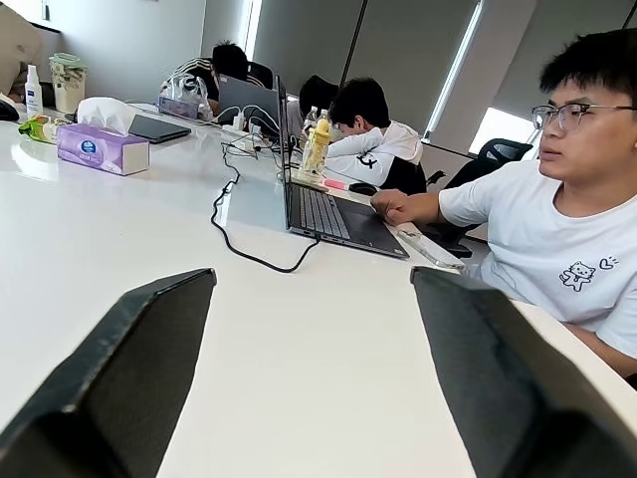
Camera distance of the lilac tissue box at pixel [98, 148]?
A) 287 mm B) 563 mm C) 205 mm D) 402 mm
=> B) 563 mm
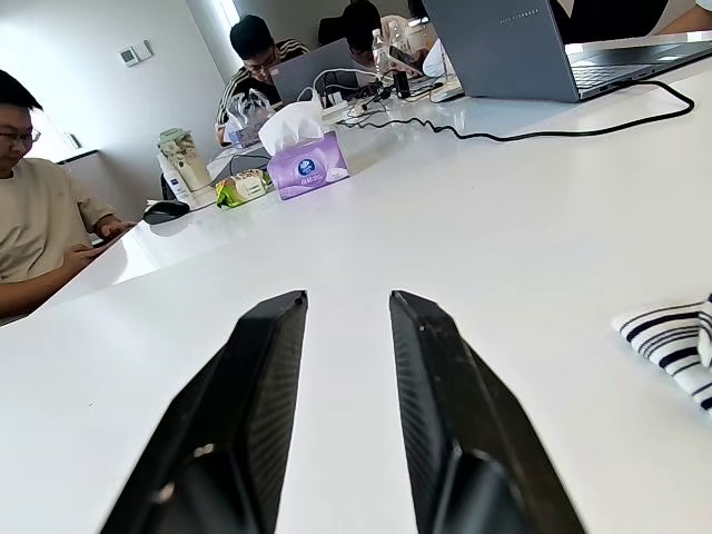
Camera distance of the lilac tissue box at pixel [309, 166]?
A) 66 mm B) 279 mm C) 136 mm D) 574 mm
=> D) 574 mm
